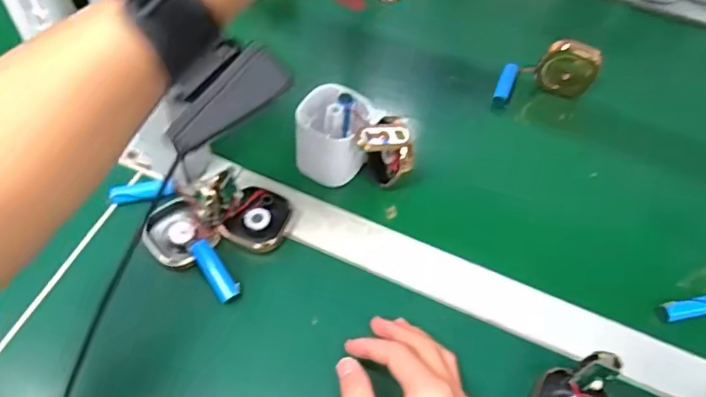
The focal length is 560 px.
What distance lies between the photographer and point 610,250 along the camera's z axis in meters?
0.837

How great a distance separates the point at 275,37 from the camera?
27.16 inches

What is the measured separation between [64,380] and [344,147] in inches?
10.76

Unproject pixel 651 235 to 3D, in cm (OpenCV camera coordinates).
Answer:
(41.2, 5.3, 79.7)

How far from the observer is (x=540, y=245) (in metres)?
0.907

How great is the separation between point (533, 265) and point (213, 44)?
758mm

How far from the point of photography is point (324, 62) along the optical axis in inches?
29.53

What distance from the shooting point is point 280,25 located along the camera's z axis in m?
0.685

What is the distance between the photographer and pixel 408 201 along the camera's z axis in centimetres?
102.7

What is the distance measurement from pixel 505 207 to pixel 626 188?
18.7 centimetres

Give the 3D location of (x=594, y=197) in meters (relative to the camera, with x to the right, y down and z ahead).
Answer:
(0.363, 0.000, 0.864)

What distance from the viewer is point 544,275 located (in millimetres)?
895

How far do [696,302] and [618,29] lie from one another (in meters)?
0.498

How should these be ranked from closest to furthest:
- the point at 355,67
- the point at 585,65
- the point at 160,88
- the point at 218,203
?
1. the point at 160,88
2. the point at 218,203
3. the point at 585,65
4. the point at 355,67

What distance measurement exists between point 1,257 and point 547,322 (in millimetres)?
370

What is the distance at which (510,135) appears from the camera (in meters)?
0.952

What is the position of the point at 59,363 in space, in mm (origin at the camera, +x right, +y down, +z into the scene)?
(-216, 121, 390)

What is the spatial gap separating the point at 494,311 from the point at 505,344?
0.026m

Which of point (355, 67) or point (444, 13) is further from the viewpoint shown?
point (444, 13)

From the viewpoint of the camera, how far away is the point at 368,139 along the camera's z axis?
437 mm

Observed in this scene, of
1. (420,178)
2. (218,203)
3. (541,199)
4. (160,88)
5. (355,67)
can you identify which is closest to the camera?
(160,88)

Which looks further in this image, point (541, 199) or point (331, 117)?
point (541, 199)

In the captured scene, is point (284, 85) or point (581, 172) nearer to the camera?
point (284, 85)
